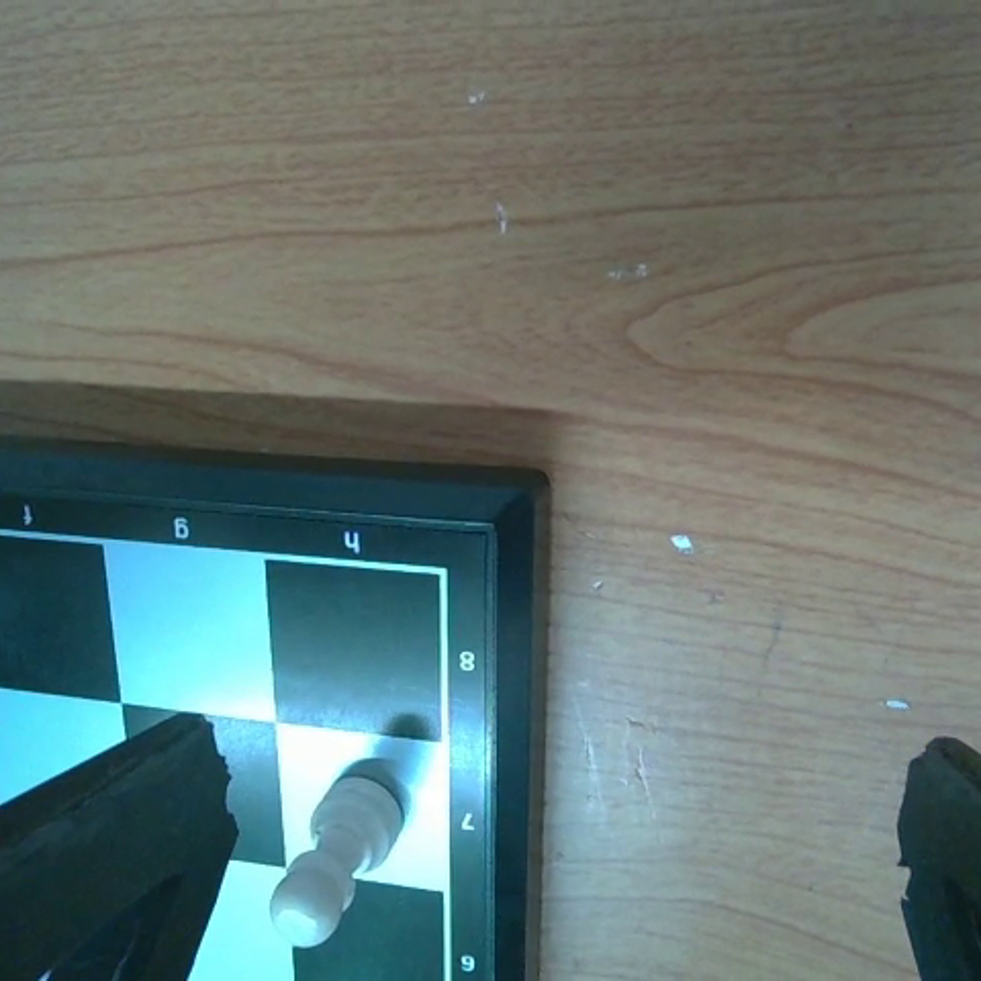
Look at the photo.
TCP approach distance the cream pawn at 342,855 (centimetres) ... 2
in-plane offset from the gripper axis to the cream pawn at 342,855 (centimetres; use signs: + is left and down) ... +4, +4
